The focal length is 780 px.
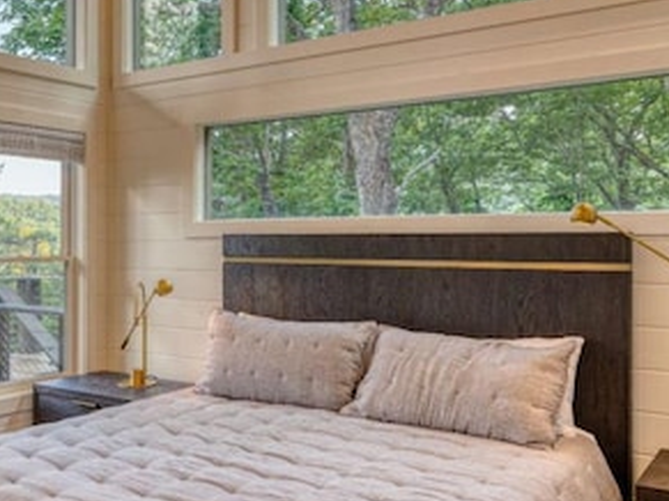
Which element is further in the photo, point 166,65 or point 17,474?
point 166,65

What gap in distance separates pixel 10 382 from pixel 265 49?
7.86 feet

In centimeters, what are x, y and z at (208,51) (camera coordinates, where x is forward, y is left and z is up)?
(457, 75, 117)

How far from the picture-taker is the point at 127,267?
478 cm

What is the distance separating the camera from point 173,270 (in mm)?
4580

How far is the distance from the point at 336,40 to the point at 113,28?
1657mm

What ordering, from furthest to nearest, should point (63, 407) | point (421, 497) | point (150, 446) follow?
point (63, 407)
point (150, 446)
point (421, 497)

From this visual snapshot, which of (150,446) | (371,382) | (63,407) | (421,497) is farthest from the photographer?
(63,407)

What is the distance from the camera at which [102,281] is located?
4816mm

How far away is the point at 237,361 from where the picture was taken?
3.69 metres

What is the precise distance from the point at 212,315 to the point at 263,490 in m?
1.83

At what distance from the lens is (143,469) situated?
8.03ft

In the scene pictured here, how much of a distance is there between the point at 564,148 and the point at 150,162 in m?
2.40

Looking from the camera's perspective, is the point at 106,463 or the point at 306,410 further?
the point at 306,410

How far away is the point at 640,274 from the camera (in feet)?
10.9

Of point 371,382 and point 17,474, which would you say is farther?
point 371,382

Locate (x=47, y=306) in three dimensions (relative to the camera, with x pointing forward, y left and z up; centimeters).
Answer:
(458, 175, -34)

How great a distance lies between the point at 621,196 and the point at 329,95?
1.48 metres

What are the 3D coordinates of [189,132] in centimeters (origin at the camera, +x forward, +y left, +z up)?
(453, 86, 69)

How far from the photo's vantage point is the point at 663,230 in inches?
129

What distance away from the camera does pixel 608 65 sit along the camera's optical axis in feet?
11.1

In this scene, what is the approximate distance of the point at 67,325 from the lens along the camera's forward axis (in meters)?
4.69

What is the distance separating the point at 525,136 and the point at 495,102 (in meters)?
0.22
